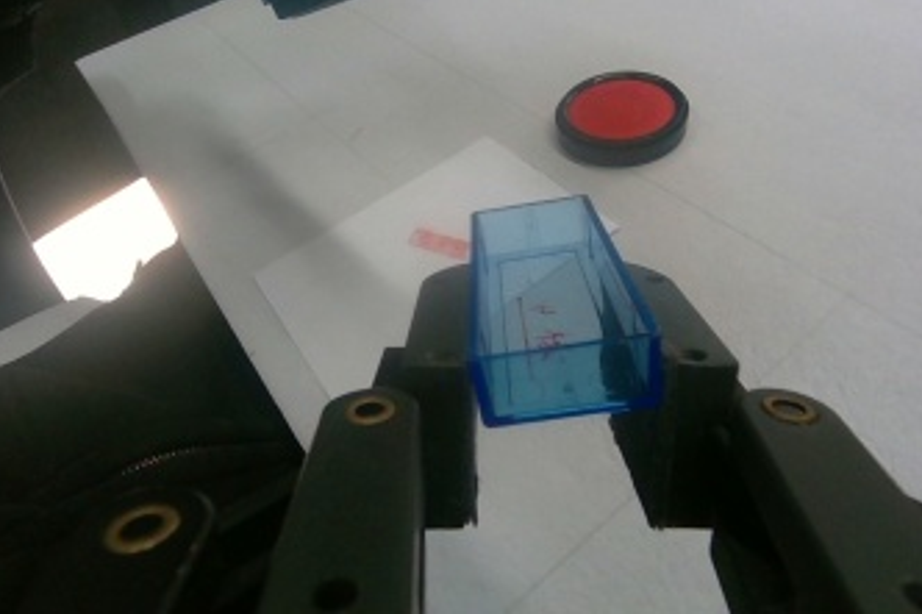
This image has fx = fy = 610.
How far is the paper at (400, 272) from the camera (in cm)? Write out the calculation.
Physical size: about 14.7 cm
Opposite edges: (296, 340), (549, 178)
Size in pixels = sqrt((549 - 296)^2 + (340 - 178)^2) = 300 px
Depth = focal length * physical size / size in pixels = 610 * 14.7 / 300 = 29.9 cm
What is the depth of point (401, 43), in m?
0.43
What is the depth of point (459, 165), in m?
0.33
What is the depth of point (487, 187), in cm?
31.5
